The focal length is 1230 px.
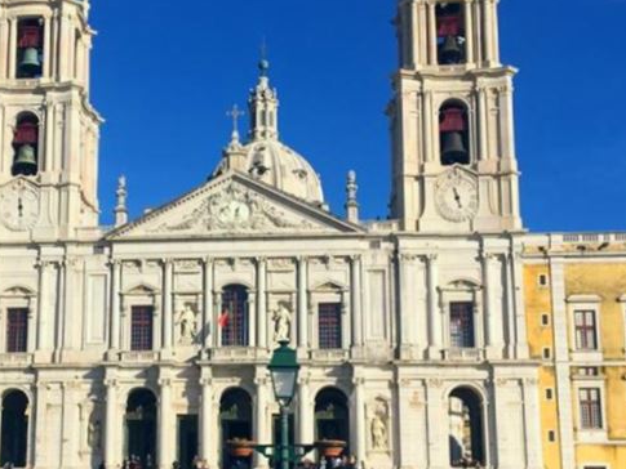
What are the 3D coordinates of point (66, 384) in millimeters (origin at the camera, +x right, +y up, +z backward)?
(-9783, -5968, -49012)

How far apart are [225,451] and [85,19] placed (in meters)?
20.8

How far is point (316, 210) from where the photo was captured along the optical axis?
164ft

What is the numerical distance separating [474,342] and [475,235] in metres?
4.31

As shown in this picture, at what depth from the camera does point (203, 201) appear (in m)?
50.4

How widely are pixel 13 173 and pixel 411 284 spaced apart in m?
17.6

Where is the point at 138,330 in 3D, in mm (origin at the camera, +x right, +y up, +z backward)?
(-7065, -3899, -49983)

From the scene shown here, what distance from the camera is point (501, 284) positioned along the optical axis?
4912cm

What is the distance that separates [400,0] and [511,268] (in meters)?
13.0

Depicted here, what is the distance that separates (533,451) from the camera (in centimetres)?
4716

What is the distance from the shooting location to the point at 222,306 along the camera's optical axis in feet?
163

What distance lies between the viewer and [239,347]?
4871cm

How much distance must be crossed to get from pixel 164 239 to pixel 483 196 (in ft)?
43.1

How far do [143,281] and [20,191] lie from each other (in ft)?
22.2

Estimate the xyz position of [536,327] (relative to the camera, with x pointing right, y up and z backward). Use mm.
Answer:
(8924, -3740, -48868)

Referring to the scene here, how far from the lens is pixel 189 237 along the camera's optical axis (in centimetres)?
4998

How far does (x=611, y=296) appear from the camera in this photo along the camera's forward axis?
160 ft

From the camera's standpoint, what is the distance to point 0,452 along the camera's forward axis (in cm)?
4958
